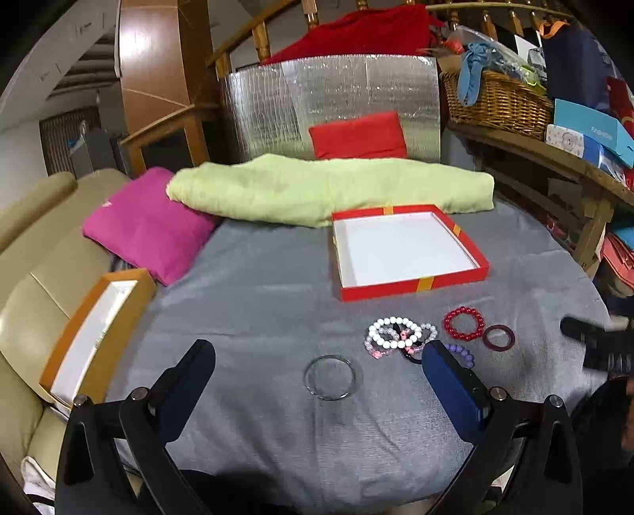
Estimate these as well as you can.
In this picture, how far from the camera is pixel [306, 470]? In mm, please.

188

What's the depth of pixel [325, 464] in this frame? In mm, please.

191

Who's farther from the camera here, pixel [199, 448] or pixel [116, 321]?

pixel [116, 321]

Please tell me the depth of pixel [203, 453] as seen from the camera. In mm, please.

203

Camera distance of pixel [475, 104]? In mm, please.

554

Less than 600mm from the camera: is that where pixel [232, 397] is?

Yep.

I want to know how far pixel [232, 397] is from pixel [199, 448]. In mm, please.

84

